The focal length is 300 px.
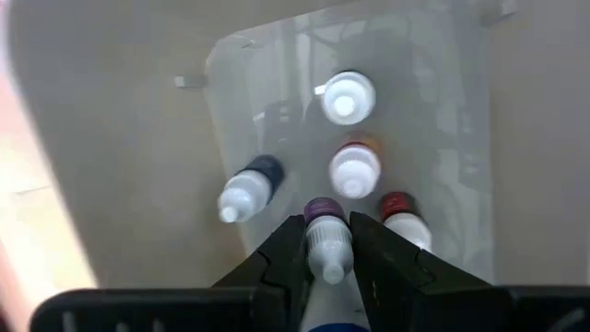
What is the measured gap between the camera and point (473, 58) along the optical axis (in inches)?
4.55

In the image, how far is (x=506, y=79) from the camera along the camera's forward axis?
11.6 centimetres

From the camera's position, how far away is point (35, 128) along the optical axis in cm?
7.1

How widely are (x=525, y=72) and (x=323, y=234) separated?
10.2 centimetres

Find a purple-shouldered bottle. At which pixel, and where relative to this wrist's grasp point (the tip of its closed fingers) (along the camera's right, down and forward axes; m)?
[327,242], offset (-0.001, 0.002, -0.021)

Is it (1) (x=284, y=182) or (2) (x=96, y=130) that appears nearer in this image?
(2) (x=96, y=130)

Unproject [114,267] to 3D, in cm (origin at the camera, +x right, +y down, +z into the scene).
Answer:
(-5.4, 2.9, 8.8)

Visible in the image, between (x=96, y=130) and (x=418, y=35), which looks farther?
(x=418, y=35)

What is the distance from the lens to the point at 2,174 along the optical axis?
7.49 inches

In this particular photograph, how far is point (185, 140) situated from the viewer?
0.12 metres

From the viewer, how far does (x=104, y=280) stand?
0.277ft

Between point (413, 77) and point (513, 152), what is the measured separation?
5.3cm

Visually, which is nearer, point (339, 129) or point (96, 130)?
point (96, 130)

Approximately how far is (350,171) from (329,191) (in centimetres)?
4.7

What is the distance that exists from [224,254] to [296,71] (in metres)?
0.09

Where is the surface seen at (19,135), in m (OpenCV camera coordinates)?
(-0.167, -0.021, 0.177)

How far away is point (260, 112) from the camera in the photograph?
0.14m

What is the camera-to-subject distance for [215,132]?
147 mm
